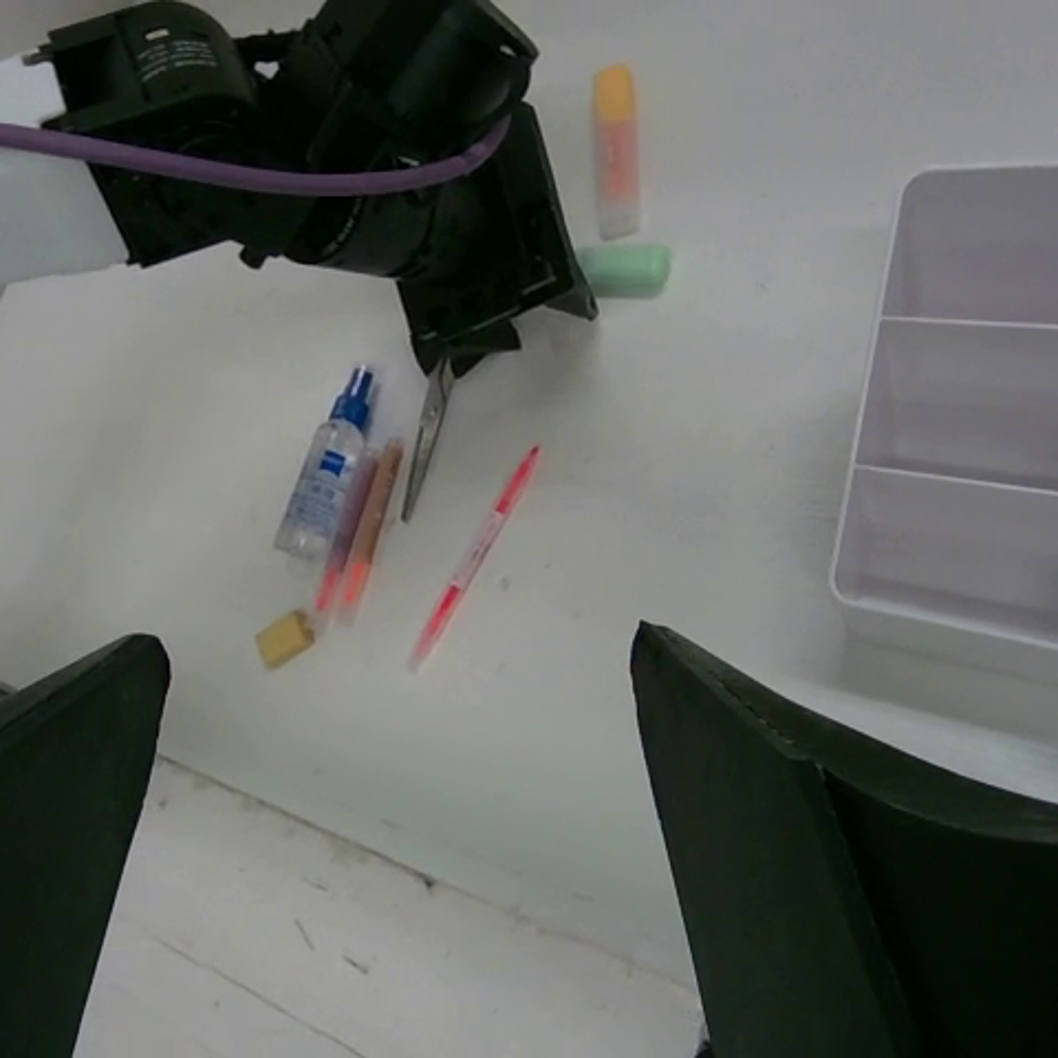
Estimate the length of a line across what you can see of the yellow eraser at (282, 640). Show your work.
Real size ~ 3.6 cm
Endpoints: (261, 655), (307, 624)
Size in the image = sqrt((307 - 261)**2 + (655 - 624)**2) = 55 px
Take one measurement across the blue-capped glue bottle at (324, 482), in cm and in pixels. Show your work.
Real size ~ 12.7 cm
Endpoints: (298, 555), (367, 369)
Size in the image = sqrt((367 - 298)**2 + (555 - 369)**2) = 198 px
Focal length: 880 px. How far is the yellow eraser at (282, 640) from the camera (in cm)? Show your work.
Distance from the camera = focal length * real size / size in the image = 880 * 3.6 / 55 = 57.6 cm
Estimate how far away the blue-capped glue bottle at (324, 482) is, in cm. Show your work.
Distance from the camera = focal length * real size / size in the image = 880 * 12.7 / 198 = 56.4 cm
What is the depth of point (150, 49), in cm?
28.8
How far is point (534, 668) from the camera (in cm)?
46.1
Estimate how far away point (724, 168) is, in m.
0.499
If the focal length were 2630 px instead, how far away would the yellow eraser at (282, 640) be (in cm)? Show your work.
Distance from the camera = focal length * real size / size in the image = 2630 * 3.6 / 55 = 172.1 cm
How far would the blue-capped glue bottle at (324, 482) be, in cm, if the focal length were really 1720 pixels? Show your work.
Distance from the camera = focal length * real size / size in the image = 1720 * 12.7 / 198 = 110.3 cm
